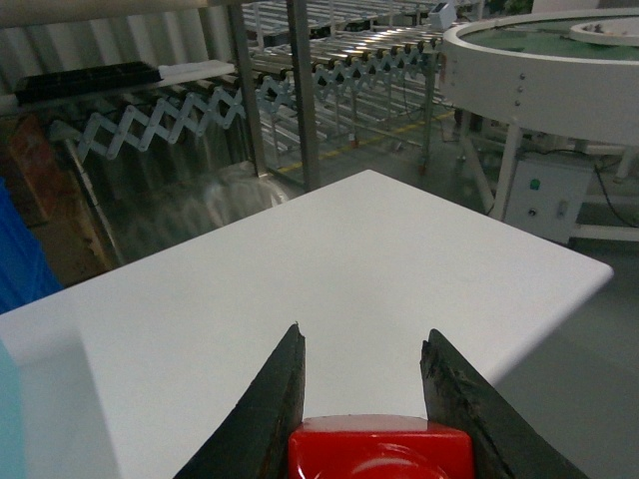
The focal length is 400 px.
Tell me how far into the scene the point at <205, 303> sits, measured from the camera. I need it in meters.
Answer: 0.54 m
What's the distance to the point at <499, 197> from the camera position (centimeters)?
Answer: 163 cm
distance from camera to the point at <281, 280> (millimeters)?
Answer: 577 mm
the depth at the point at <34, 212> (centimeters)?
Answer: 94 cm
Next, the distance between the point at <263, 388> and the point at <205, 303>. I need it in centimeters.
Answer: 49 cm
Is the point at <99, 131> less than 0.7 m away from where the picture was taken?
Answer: no
